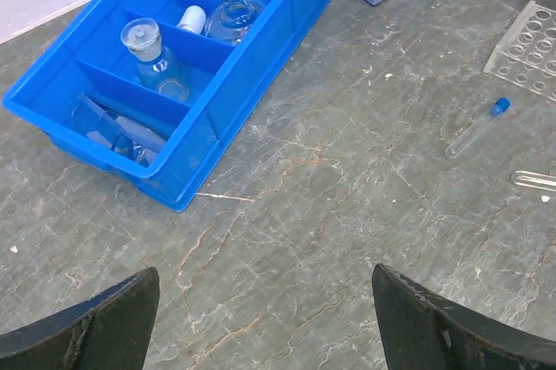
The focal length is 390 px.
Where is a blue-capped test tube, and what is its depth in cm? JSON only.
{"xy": [470, 135], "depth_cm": 38.7}
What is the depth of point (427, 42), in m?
0.438
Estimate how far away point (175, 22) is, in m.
0.496
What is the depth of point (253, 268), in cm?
36.6
